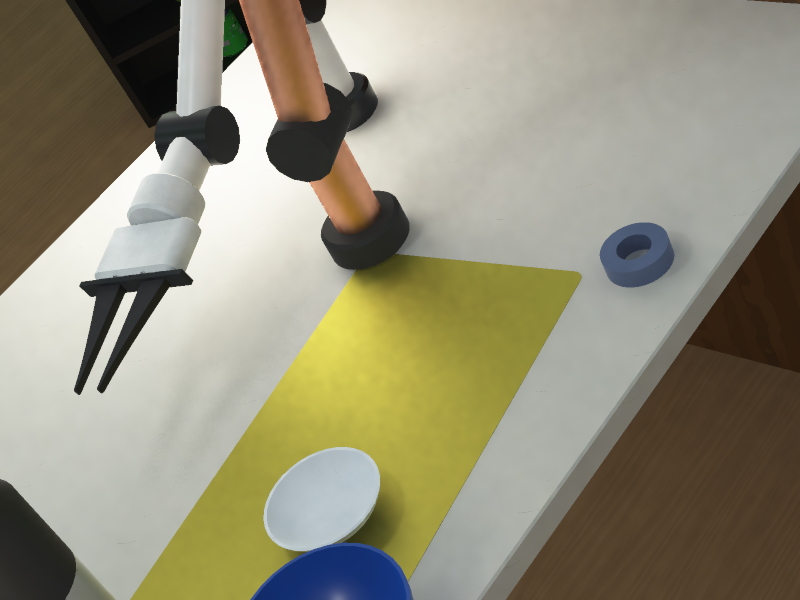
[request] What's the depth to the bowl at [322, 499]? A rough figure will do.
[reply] 1.2 m
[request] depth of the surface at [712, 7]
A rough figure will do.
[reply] 1.5 m
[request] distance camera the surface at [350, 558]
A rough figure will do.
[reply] 1.1 m
